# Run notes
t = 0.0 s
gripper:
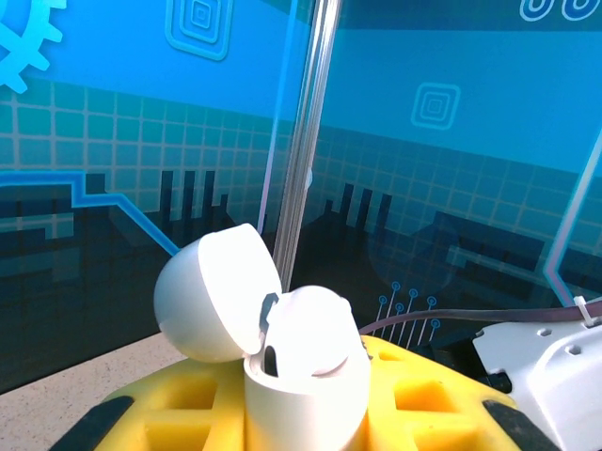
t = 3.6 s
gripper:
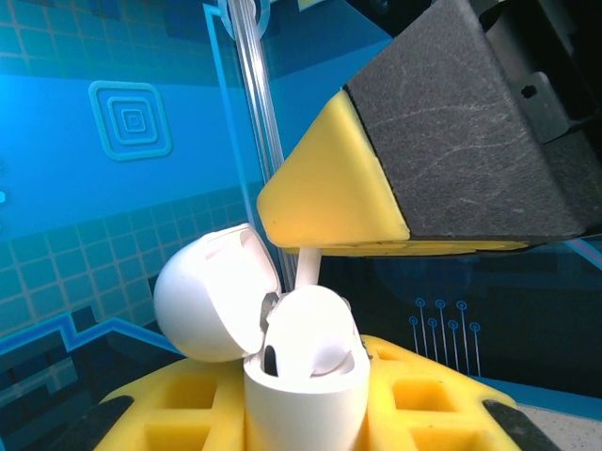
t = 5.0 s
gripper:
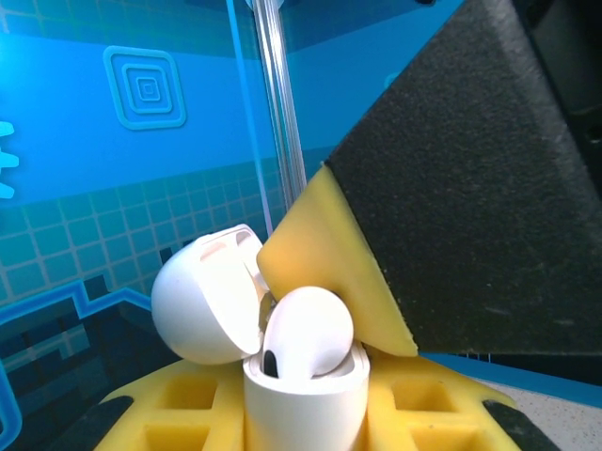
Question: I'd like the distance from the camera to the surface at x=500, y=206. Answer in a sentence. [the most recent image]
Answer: The surface at x=500, y=206 sits about 52mm away.

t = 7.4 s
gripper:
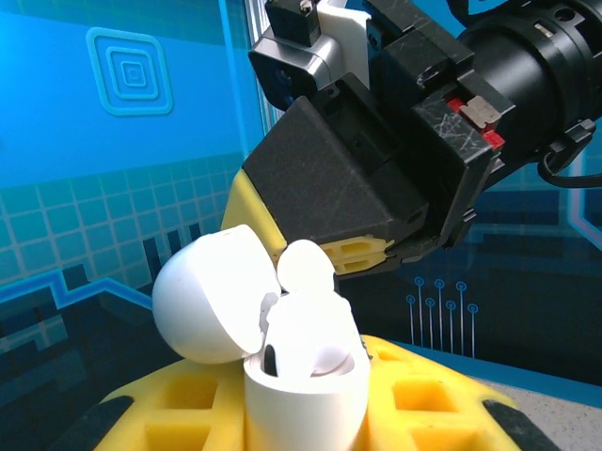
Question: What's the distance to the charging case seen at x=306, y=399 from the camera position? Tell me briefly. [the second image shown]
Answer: Around 51mm.

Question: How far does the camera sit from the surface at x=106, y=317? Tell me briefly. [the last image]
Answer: Roughly 503mm.

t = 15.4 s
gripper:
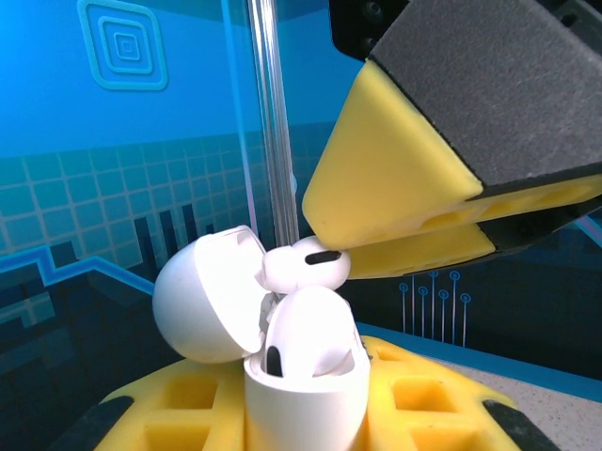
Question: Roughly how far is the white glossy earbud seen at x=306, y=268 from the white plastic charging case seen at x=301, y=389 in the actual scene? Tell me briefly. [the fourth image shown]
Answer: About 37mm apart.

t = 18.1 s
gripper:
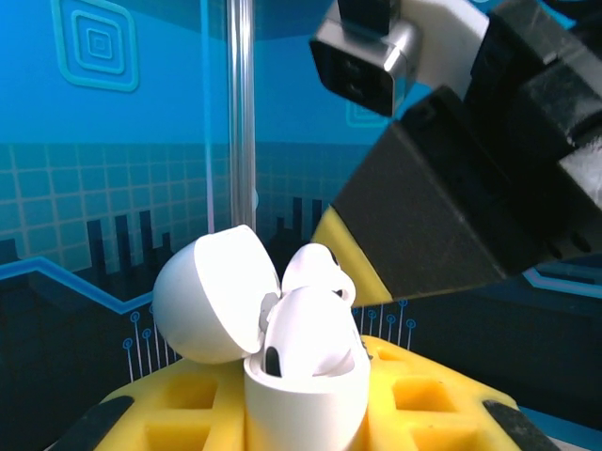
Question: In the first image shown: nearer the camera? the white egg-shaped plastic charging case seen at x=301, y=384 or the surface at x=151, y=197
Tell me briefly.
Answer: the white egg-shaped plastic charging case seen at x=301, y=384

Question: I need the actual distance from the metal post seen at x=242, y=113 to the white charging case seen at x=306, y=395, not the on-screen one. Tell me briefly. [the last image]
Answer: Around 725mm, point to point.

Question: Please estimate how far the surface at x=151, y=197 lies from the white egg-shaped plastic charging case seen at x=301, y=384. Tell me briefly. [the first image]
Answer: roughly 574mm

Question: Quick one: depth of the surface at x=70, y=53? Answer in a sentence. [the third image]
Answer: The depth is 461mm.

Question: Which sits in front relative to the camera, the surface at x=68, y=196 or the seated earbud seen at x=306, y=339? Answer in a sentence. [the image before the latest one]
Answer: The nearer one is the seated earbud seen at x=306, y=339.

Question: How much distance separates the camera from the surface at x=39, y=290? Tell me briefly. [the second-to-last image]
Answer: Roughly 441mm from the viewpoint.

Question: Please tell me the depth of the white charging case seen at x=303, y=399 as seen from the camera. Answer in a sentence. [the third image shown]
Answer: It's 50mm away.

